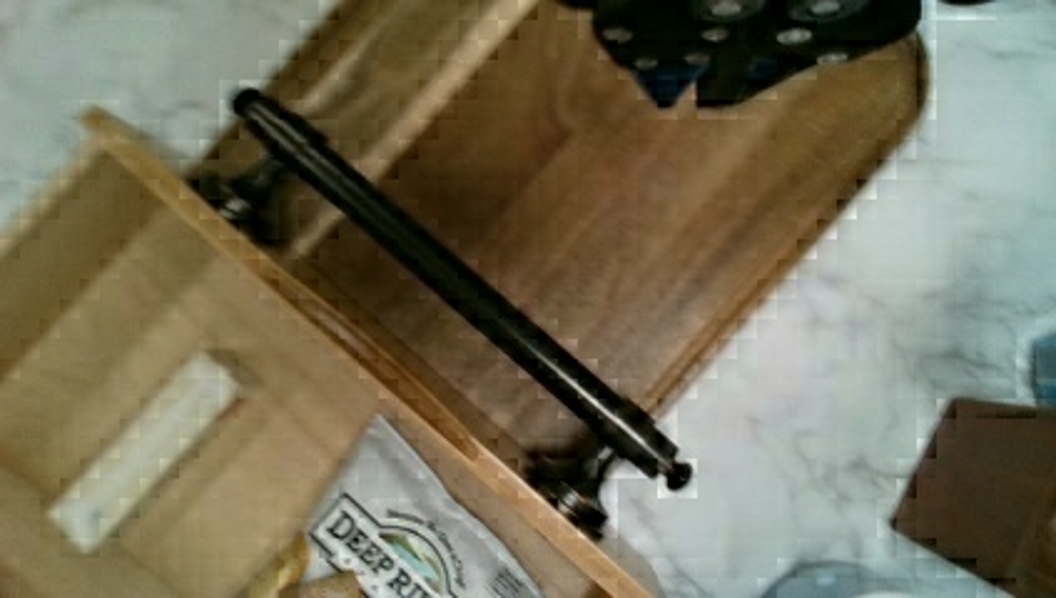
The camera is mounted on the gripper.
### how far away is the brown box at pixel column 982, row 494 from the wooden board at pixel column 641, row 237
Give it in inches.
roughly 8.6 in

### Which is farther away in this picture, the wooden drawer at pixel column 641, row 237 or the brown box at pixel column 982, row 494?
The wooden drawer is deeper.

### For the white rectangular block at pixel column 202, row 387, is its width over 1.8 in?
Nope

